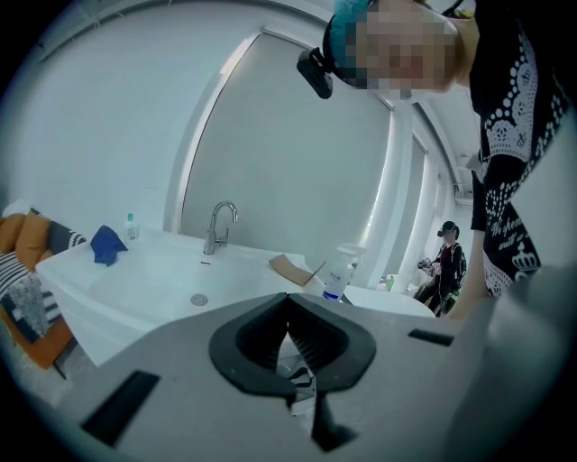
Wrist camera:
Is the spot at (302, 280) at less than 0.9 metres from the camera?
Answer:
yes
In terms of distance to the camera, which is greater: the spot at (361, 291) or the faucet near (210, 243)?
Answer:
The spot at (361, 291) is more distant.
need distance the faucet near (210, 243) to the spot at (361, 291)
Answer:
That's roughly 1.127 metres.
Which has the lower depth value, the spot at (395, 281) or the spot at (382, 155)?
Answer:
Going with the spot at (382, 155).
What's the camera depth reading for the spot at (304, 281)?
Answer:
About 0.582 metres from the camera.
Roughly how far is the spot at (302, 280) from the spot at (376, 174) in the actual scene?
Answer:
Best guess: 1.286 metres.
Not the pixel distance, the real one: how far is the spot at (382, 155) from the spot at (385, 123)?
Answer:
Just about 0.439 metres.
